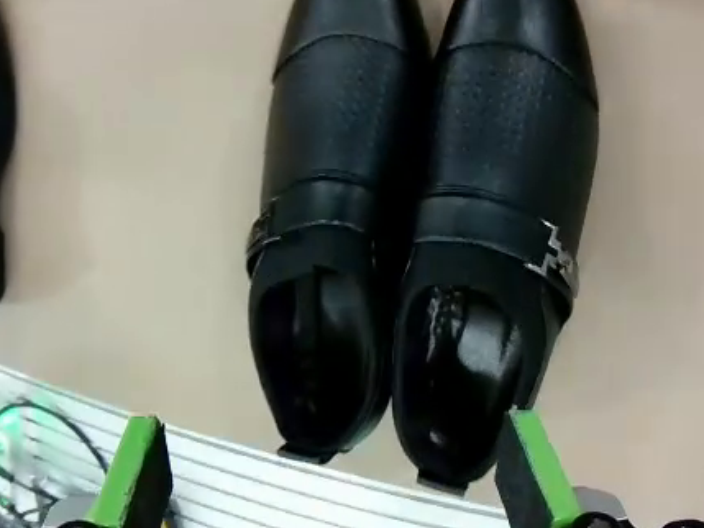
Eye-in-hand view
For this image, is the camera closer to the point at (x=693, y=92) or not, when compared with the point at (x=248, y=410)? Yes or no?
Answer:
yes
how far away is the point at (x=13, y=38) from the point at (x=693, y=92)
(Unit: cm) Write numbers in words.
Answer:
forty-five centimetres
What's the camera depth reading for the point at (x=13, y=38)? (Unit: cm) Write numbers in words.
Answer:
thirty-seven centimetres
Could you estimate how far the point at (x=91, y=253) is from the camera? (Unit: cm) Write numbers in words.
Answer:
forty centimetres
